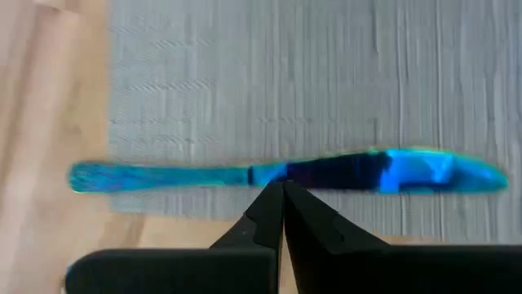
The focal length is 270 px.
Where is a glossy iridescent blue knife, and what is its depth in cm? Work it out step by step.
Position in the image: (285, 173)
Edges: (70, 171), (501, 171)
Apparent span = 501 − 70 = 431 px
Physical span ≈ 22.8 cm
Depth = focal length × physical span / apparent span = 270 × 22.8 / 431 = 14.3 cm
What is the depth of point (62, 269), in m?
0.167
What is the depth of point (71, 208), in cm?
16.7
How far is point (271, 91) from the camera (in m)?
0.138
